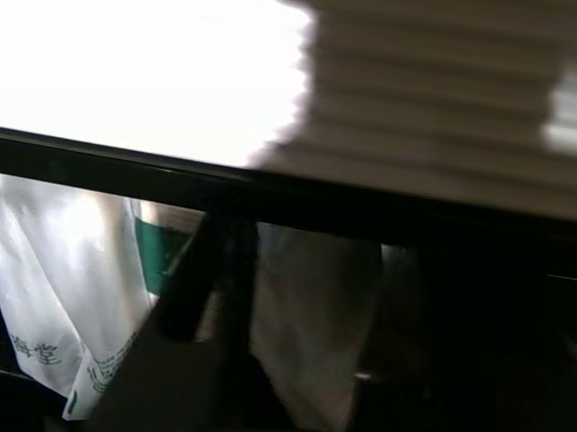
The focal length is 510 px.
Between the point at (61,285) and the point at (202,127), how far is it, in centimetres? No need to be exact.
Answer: Approximately 10cm.
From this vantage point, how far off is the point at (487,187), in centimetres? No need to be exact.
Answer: Approximately 8cm.
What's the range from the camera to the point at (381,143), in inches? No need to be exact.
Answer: Approximately 3in.
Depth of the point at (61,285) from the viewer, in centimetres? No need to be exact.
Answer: Approximately 16cm.
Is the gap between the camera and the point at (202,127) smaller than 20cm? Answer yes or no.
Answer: Yes.
